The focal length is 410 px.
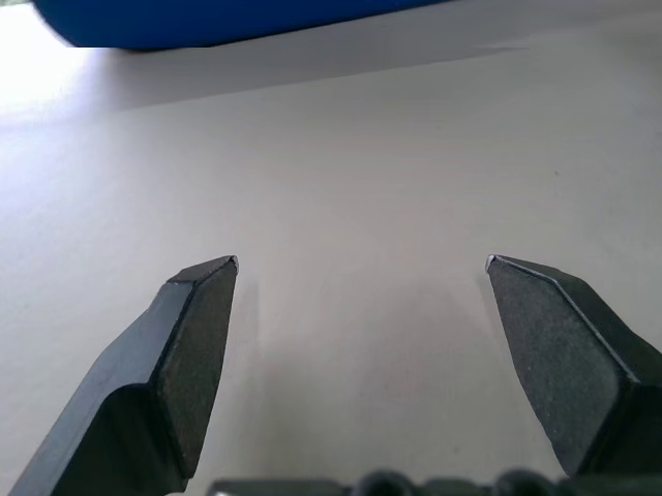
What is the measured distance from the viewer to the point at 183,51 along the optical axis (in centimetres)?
23.8

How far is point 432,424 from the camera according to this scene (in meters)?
0.10

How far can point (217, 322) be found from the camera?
86 mm

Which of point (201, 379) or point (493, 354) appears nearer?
point (201, 379)

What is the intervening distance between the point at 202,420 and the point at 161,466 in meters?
0.01

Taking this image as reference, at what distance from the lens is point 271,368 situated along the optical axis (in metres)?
0.11

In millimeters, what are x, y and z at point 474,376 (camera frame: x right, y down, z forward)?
(36, 32, 101)

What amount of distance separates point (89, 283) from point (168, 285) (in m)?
0.07

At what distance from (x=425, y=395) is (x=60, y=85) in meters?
0.25

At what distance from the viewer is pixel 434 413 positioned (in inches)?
3.81

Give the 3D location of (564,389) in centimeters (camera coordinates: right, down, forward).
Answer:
(4.1, 2.5, 7.1)

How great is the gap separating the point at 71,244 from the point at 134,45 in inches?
5.69

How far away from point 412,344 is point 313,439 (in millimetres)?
35

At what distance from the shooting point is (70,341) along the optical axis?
11.5 centimetres

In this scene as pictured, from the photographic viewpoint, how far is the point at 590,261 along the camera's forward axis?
11.9cm

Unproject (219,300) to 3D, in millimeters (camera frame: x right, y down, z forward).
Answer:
(-24, 11, 88)

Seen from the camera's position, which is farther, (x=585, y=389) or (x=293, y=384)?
(x=293, y=384)

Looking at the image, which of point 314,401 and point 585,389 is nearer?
point 585,389

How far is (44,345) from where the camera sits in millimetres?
114

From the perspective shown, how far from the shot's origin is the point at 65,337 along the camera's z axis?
116mm

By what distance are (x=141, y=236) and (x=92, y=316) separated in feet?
0.11
